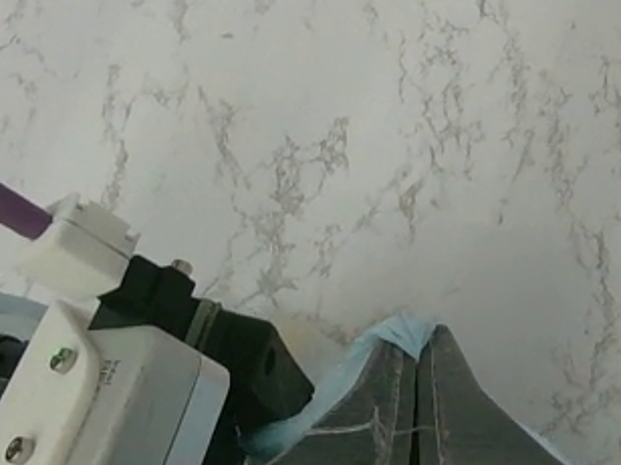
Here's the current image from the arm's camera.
Tell me if point [279, 107] is farther away than point [107, 383].
[a] Yes
[b] No
Answer: a
How far does point [414, 61] lie from the point of view of this shot?
[a] 65 cm
[b] 38 cm
Answer: a
What's the distance from my viewpoint to point [390, 91]?
[a] 106 cm
[b] 64 cm
Answer: b
Estimate depth: point [287, 127].
[a] 67 cm
[b] 47 cm
Answer: a
What is the distance between the camera and point [287, 59]?
[a] 131 cm
[b] 19 cm
[c] 37 cm
[d] 69 cm
Answer: d
Checking: how far is point [140, 9] from my camera right now?
[a] 145 cm
[b] 41 cm
[c] 77 cm
[d] 22 cm
Answer: c
Measure point [390, 91] to point [279, 107], straight line.
[a] 4 cm
[b] 21 cm
[c] 2 cm
[d] 10 cm
Answer: d
